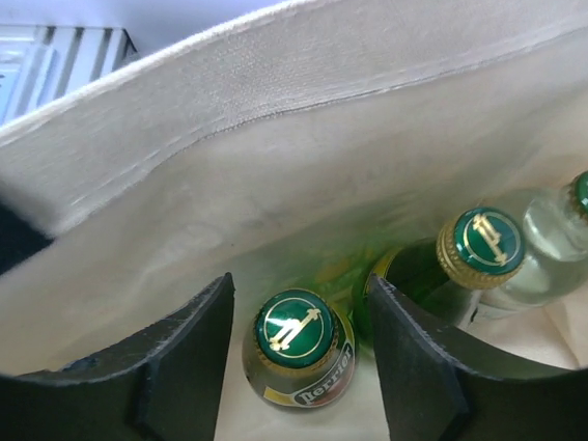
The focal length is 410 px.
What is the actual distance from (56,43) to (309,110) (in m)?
0.433

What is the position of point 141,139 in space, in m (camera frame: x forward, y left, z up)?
(0.086, 0.032, 0.017)

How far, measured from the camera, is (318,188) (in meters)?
0.140

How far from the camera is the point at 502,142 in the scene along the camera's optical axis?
0.526 ft

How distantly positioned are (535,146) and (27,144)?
7.40 inches

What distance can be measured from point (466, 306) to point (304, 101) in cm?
12.8

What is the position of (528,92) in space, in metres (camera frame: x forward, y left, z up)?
(0.128, -0.075, 0.041)

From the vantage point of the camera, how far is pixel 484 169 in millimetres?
184

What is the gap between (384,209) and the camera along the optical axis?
188mm

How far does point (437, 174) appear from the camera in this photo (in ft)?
0.559

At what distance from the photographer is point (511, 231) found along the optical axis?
0.135 meters

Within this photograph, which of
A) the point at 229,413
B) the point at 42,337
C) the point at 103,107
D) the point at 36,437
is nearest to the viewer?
the point at 36,437

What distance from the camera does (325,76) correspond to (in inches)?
3.67

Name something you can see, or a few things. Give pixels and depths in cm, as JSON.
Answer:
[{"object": "green-capped bottle", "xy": [297, 333], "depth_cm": 12.4}]

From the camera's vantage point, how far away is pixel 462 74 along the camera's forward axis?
0.107 m

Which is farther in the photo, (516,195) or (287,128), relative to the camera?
(516,195)

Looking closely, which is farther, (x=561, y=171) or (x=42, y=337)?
(x=561, y=171)

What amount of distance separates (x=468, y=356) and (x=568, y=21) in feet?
0.294
